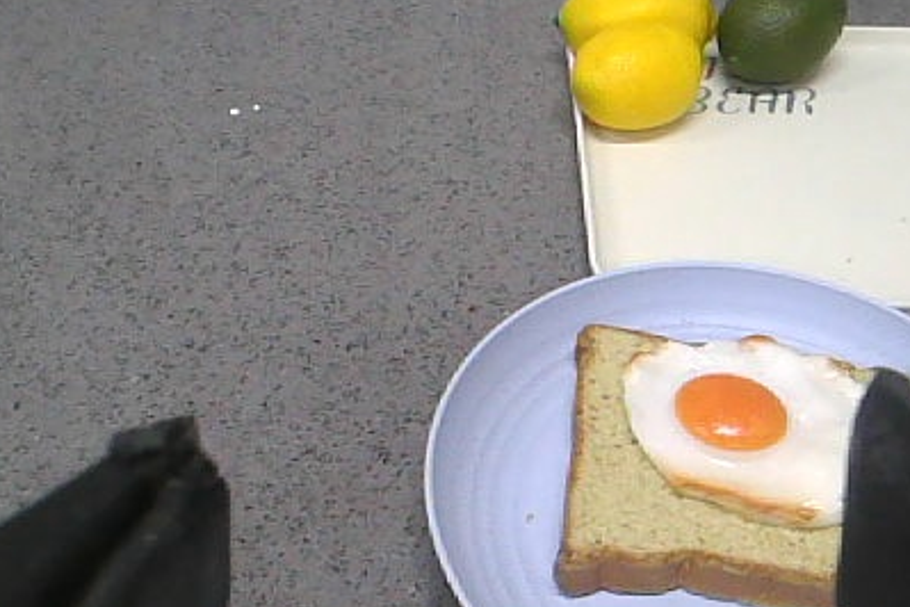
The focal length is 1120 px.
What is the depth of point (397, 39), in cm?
68.6
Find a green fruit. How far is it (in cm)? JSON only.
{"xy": [783, 17], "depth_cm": 61.8}
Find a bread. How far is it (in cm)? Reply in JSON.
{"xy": [637, 537], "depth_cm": 37.2}
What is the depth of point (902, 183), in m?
0.58
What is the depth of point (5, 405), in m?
0.44
